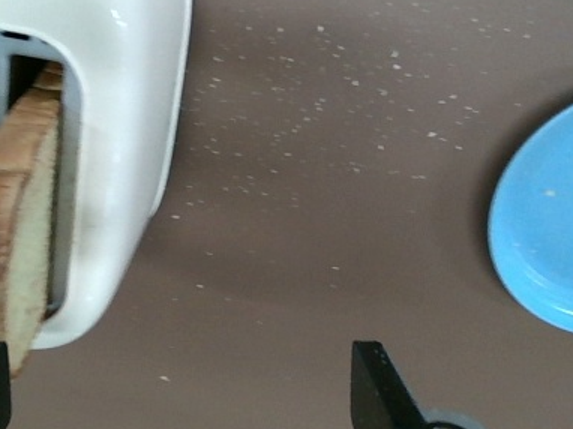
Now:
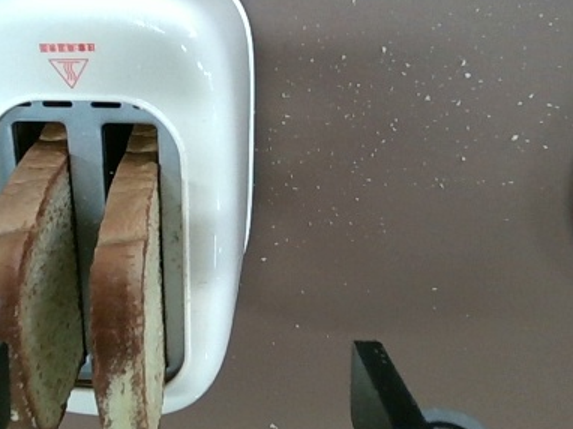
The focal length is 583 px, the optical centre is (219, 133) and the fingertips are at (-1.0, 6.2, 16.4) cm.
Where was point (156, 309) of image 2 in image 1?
[40, 245]
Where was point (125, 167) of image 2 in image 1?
[27, 101]
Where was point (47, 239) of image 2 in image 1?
out of view
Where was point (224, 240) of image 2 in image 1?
[120, 189]
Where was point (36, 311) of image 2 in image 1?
out of view
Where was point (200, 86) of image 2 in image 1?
[112, 33]
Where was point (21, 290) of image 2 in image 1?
out of view
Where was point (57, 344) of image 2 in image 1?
out of view
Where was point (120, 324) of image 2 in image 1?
out of view
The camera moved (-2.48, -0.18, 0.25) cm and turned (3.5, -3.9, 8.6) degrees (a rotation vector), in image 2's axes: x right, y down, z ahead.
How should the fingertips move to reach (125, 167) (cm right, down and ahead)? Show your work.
Same point in image 1: (27, 101)
Lens distortion: small
Corrected for the turn = (27, 101) rotated by (-3.5, 3.9, -8.6) degrees = (70, 162)
Shift in x = 70 − 125 = -55 px
Pixels from centre = 70 − 219 = -149 px
Depth = (focal length × move right − pixels from centre × move ahead) ÷ shift = (583 × (-2.48) − (-149) × 0.25) ÷ (-55) = (-1445.84 − (-37.25)) ÷ (-55) = -1408.59 ÷ (-55) = 25.6 cm
Right of the camera = (x − centre x) × depth ÷ focal length = (125 − 219) × 25.6 ÷ 583 = -4.1 cm
Down from the camera = (y − centre y) × depth ÷ focal length = (167 − 133) × 25.6 ÷ 583 = 1.5 cm
Offset = (right, down, depth) − fingertips = (-4.1, 1.5, 25.6) − (-1.0, 6.2, 16.4) = (-3.1, -4.7, 9.2) cm
Between the fingers? no
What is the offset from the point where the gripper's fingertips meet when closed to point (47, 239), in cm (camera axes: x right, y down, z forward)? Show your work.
Same point in image 1: out of view, so can't triangulate
Estimated depth ≈ 23.5 cm
Right of the camera = (x − centre x) × depth ÷ focal length = (47 − 219) × 23.5 ÷ 583 = -6.9 cm
Down from the camera = (y − centre y) × depth ÷ focal length = (239 − 133) × 23.5 ÷ 583 = 4.3 cm
Offset = (right, down, depth) − fingertips = (-6.9, 4.3, 23.5) − (-1.0, 6.2, 16.4) = (-5.9, -1.9, 7.1) cm
Between the fingers? no
